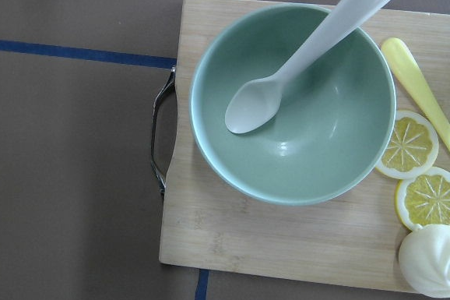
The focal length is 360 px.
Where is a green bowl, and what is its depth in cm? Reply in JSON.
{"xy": [326, 139], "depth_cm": 27.9}
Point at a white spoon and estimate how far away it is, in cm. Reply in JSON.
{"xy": [255, 104], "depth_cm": 28.1}
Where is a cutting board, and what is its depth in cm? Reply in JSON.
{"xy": [342, 241], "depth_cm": 31.2}
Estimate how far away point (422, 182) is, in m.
0.306
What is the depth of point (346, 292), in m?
0.324
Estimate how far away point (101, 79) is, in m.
0.340
